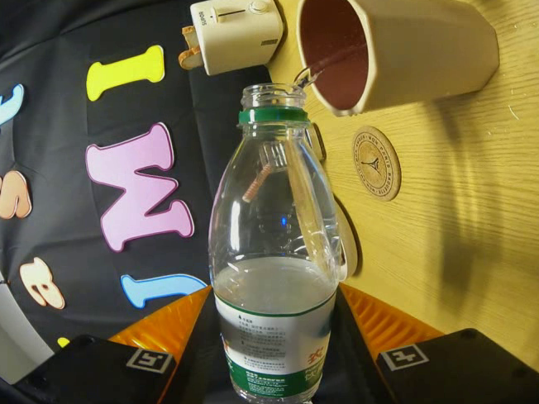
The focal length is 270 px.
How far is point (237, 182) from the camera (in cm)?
10.9
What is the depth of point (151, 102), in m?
0.682
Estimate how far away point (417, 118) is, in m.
0.210
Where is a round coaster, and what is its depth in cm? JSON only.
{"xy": [376, 163], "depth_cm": 29.6}
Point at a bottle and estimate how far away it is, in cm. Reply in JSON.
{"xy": [277, 259], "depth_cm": 10.3}
